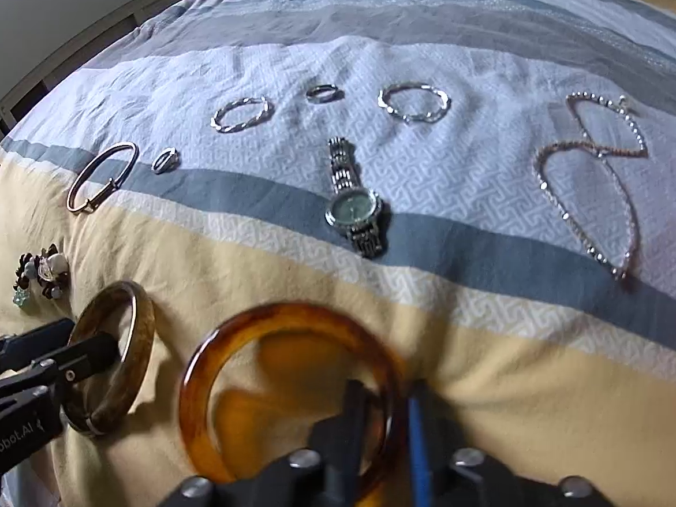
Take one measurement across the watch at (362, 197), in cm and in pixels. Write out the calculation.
Real span ≈ 1.9 cm
Edges: (334, 197), (380, 197)
Apparent span = 380 − 334 = 46 px
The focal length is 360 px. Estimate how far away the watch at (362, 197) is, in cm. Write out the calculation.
Depth = focal length × real span / apparent span = 360 × 1.9 / 46 = 14.9 cm
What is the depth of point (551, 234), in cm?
12.5
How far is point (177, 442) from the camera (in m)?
0.10
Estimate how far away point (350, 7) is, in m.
0.32
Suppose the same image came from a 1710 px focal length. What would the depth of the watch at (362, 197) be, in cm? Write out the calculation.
Depth = focal length × real span / apparent span = 1710 × 1.9 / 46 = 70.6 cm
